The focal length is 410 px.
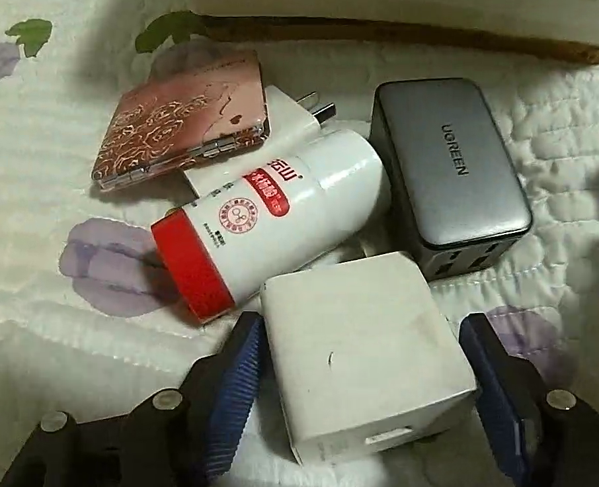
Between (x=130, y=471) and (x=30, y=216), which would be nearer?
(x=130, y=471)

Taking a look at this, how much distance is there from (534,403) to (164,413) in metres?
0.077

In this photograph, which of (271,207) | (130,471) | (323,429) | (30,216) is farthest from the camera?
(30,216)

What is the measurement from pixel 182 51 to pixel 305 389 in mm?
168

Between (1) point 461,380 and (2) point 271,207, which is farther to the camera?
(2) point 271,207

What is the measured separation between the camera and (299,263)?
0.415ft

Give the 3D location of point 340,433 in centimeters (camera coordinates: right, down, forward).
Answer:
(0.8, 4.4, 8.7)

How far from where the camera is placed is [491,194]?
0.115 m

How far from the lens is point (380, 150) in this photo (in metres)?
0.134

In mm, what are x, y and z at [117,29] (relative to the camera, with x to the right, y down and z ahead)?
(-107, -116, 190)

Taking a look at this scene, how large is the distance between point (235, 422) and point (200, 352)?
0.034 meters

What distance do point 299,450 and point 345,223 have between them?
0.228 ft

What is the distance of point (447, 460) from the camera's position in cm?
10.2

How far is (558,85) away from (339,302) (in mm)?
144

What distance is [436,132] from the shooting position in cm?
12.5

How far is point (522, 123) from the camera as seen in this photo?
14.9cm

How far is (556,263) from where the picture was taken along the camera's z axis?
0.126 meters

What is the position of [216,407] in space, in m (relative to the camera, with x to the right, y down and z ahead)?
(-0.018, 0.035, 0.080)

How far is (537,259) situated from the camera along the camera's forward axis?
0.130 metres

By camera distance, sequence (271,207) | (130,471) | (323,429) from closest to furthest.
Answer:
1. (130,471)
2. (323,429)
3. (271,207)

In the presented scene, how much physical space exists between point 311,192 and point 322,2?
0.084m

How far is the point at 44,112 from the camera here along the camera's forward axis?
0.166 metres

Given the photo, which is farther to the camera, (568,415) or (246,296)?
(246,296)
